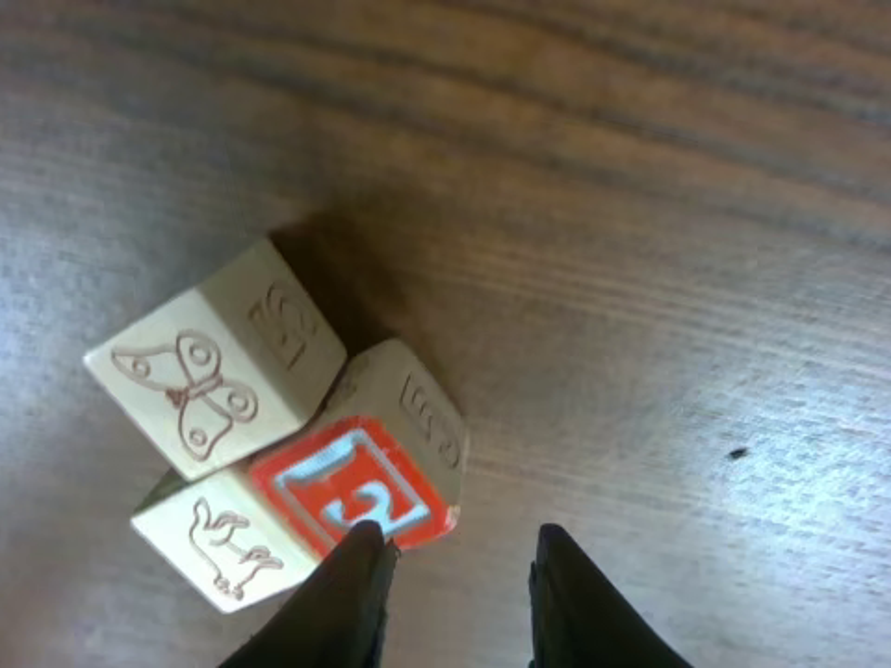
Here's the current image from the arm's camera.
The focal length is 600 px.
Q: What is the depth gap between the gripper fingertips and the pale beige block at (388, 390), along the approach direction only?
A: about 2.8 centimeters
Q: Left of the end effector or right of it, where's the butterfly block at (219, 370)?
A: left
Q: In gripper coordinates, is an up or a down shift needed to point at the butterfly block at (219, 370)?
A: up
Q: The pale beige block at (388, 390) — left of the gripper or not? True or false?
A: true
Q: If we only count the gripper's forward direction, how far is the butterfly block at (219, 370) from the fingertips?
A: about 1.8 centimeters
